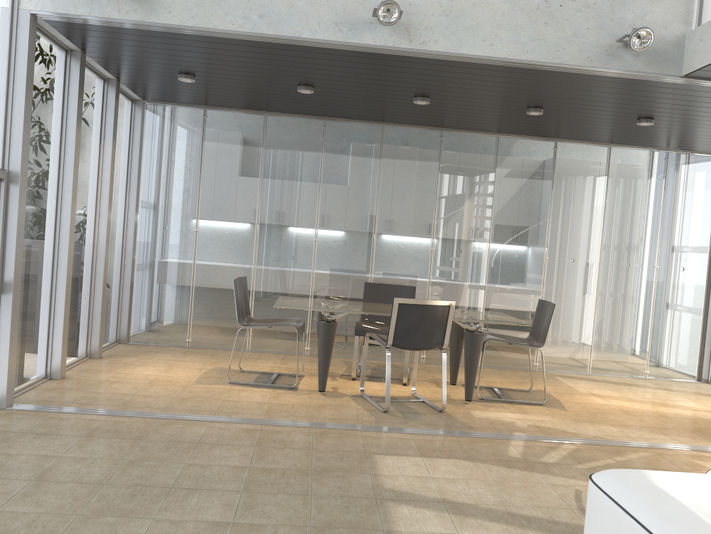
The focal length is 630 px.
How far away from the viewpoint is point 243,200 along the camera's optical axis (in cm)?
709

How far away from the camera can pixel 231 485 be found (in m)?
3.33

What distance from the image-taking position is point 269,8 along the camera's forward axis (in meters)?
4.31

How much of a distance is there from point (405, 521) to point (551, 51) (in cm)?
328

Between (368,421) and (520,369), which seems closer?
(368,421)

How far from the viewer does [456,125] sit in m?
6.92

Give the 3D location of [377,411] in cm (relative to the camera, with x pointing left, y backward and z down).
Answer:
(-18, -502, 115)

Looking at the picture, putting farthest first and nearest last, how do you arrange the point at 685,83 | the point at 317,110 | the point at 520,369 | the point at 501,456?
the point at 520,369, the point at 317,110, the point at 685,83, the point at 501,456

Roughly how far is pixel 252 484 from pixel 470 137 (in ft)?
16.5

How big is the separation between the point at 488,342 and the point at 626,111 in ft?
9.74

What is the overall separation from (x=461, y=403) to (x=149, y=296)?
12.1 ft

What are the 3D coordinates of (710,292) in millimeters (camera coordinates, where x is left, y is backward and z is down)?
(-4194, -7441, 298)

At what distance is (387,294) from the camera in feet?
21.8

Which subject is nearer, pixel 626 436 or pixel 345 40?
pixel 345 40

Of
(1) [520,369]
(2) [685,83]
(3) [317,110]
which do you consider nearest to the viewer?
(2) [685,83]

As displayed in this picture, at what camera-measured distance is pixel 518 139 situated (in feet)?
23.8

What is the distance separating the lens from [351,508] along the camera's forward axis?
3.16m

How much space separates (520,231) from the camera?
729 cm

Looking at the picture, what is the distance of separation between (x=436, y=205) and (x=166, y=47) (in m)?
3.49

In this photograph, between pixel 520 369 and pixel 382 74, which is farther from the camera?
pixel 520 369

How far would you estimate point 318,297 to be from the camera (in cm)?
716

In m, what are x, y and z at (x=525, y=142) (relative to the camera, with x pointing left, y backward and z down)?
(-1.96, -7.25, -1.43)

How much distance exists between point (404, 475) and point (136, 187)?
4.76 m
